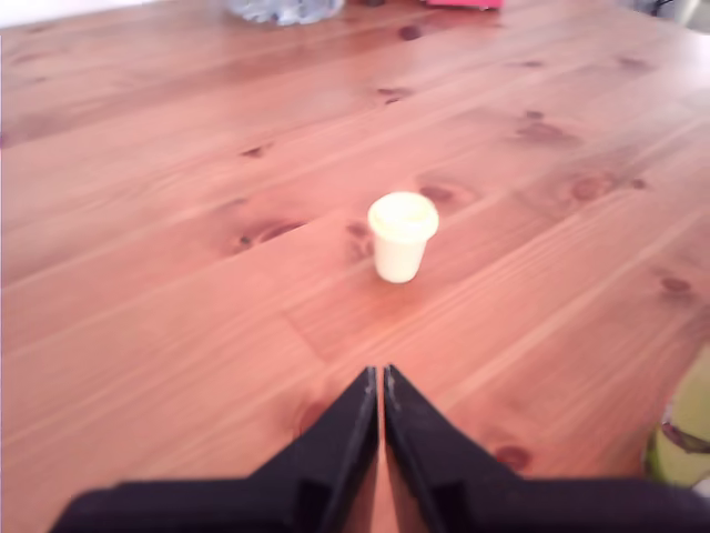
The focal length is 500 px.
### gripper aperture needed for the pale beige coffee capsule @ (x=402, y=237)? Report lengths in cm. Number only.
3.4

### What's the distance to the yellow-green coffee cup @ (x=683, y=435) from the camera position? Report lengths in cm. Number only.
18.4

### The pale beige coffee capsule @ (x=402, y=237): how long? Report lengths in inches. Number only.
2.0

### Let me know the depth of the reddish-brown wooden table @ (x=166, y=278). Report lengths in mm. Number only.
278

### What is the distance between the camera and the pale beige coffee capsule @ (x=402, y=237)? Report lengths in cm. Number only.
25.3

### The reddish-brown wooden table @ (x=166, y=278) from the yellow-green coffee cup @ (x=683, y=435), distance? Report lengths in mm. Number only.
250

